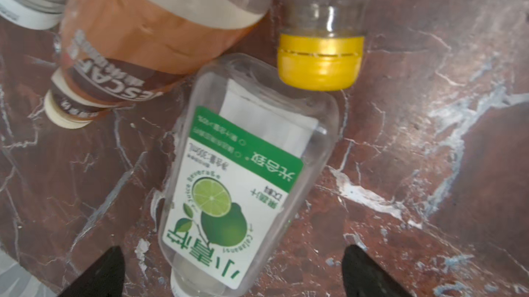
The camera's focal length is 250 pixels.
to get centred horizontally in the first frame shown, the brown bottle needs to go right.
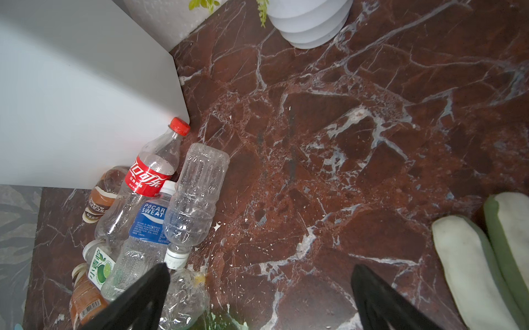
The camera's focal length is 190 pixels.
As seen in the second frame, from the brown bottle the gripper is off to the right.
